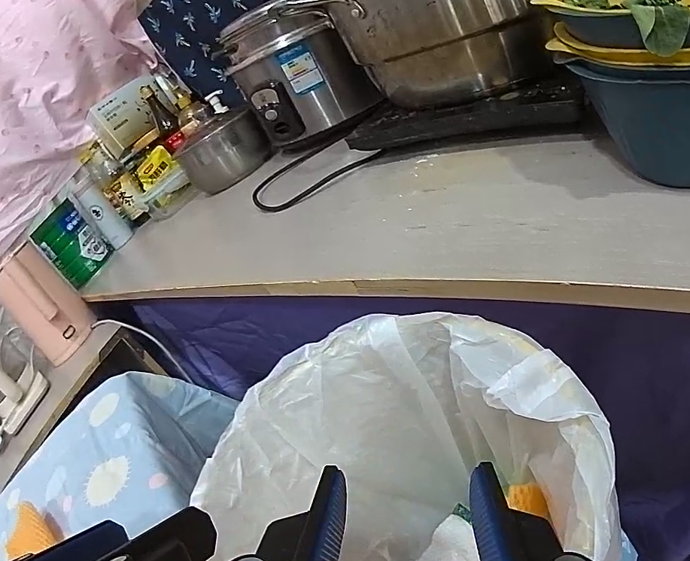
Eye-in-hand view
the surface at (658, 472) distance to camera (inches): 17.5
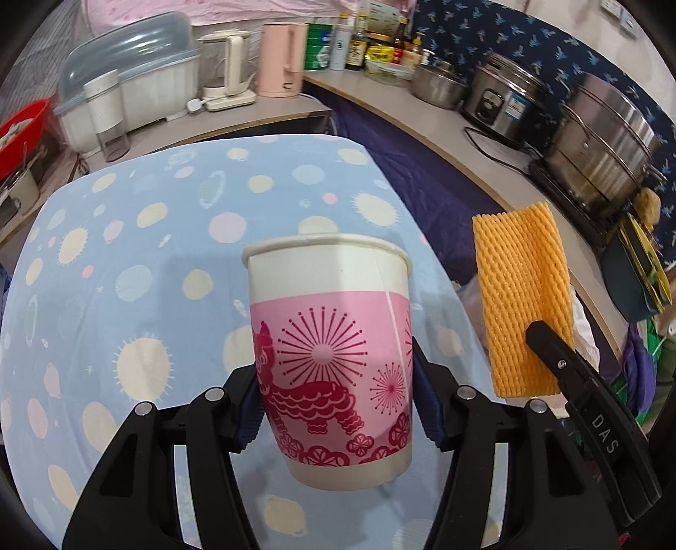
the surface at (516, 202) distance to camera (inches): 15.4
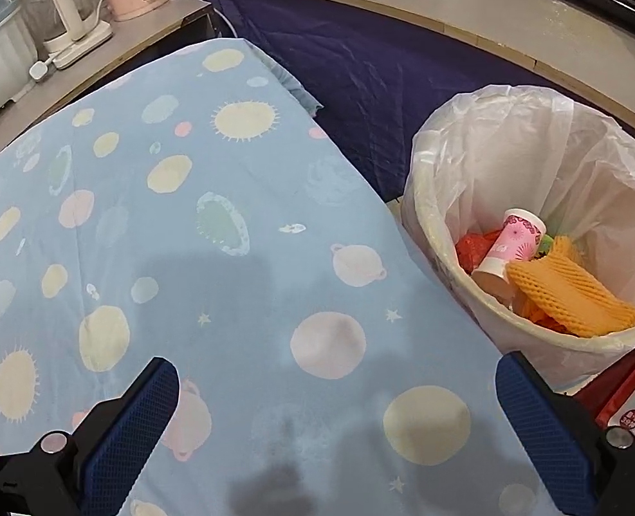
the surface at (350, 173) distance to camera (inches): 13.0
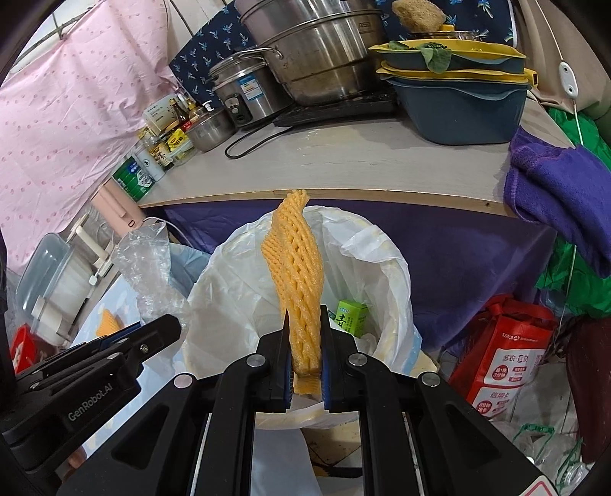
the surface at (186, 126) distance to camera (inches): 34.4
